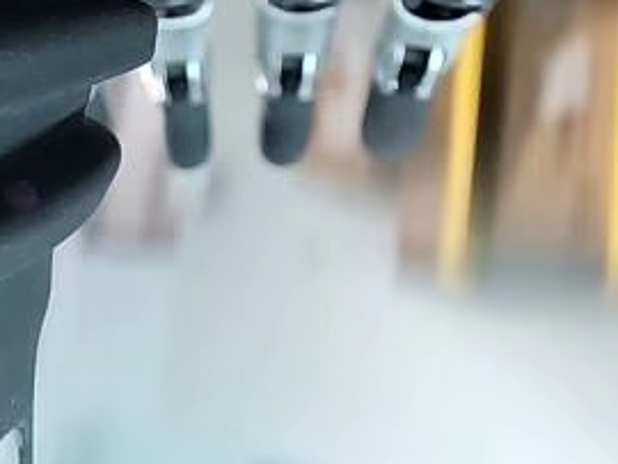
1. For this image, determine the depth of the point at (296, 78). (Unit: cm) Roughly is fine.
16 cm
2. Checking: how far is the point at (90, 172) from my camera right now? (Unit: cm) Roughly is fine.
7 cm
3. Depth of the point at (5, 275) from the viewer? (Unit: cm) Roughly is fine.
6 cm
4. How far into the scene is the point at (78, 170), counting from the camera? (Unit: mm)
68 mm
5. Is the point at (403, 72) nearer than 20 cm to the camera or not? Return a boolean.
true
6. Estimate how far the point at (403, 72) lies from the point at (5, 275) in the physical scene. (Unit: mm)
105 mm
